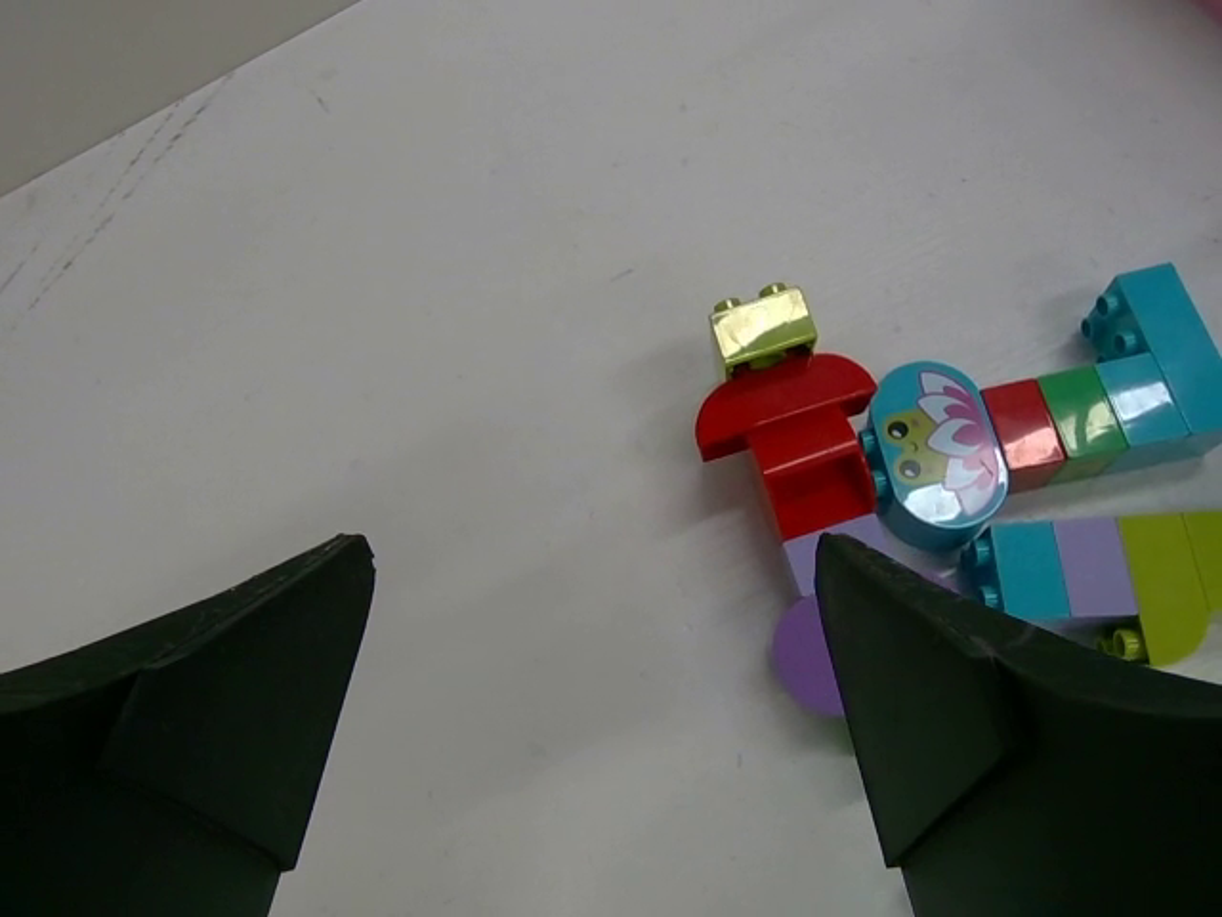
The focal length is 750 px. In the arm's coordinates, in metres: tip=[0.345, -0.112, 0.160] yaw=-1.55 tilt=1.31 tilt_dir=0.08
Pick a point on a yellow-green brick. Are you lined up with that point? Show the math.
Yellow-green brick: pixel (1173, 610)
Spot straight below the gripper: (688, 663)
Offset right in the image ≈ 0.153 m
Offset up in the image ≈ 0.004 m
Image right, in the arm's axes = (cos(yaw), sin(yaw)) = (cos(-1.55), sin(-1.55)) = (0.021, -1.000)
Image up, in the arm's axes = (-sin(yaw), cos(yaw)) = (1.000, 0.021)
Move = offset right × image right + offset up × image up = 0.153 × (0.021, -1.000) + 0.004 × (1.000, 0.021) = (0.007, -0.153) m
Target = tip + move = (0.345, -0.112) + (0.007, -0.153) = (0.352, -0.265) m
Distance to move = √(0.007² + (-0.153)²) = 0.153 m
Lined up (within 0.02 m)? 0.153 ≥ 0.02, so no
